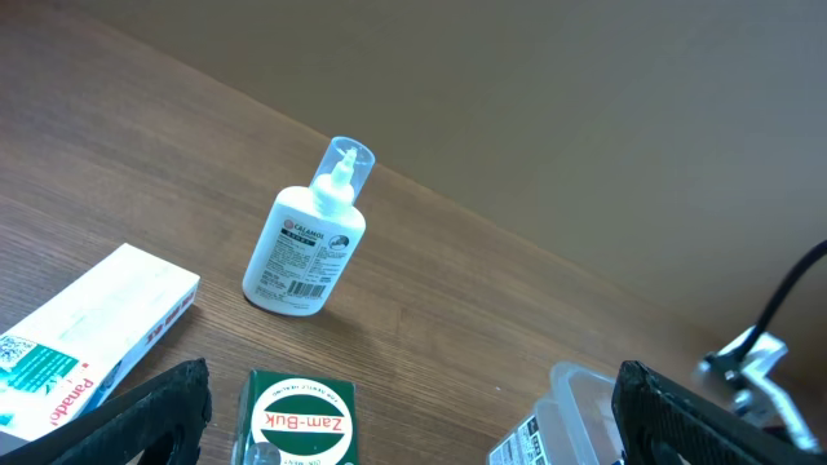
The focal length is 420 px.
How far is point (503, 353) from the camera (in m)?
0.416
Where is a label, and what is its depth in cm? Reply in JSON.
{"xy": [312, 252], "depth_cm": 28.1}
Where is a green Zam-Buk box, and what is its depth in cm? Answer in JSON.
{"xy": [297, 408], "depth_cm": 23.5}
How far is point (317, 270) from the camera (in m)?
0.292
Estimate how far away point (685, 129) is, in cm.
57.2
